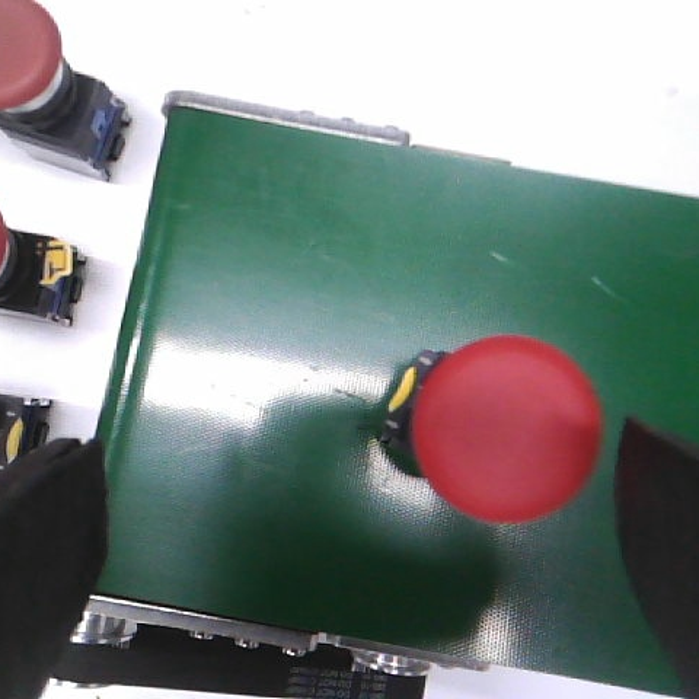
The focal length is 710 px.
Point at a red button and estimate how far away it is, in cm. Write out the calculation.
Pixel: (506, 428)
Edges: (418, 461), (596, 397)
Apparent size = sqrt((596 - 418)^2 + (461 - 397)^2) = 189 px
True size ≈ 4.1 cm
Depth = focal length * true size / apparent size = 710 * 4.1 / 189 = 15.4 cm
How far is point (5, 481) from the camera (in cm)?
8.8
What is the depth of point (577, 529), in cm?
21.2
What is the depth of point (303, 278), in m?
0.222
